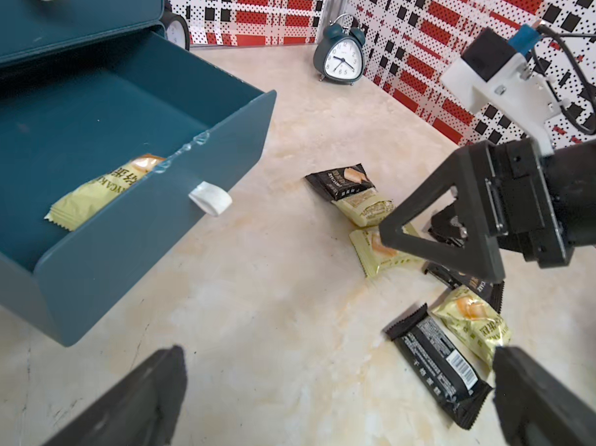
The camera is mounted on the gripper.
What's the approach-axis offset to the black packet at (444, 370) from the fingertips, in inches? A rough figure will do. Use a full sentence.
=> Measured along the approach axis, the fingertips are short of the black packet at (444, 370) by 5in.
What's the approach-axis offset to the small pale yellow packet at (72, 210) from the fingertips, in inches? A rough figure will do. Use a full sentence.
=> Measured along the approach axis, the fingertips are short of the small pale yellow packet at (72, 210) by 4in.
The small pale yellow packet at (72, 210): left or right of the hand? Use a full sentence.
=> Horizontally, the small pale yellow packet at (72, 210) is offset from the gripper to the left.
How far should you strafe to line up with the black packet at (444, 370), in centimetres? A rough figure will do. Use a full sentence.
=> Measured sideways from the fingers, the position of the black packet at (444, 370) is 9cm right.
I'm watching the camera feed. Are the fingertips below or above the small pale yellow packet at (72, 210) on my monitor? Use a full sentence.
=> In the picture, the fingertips are below the small pale yellow packet at (72, 210).
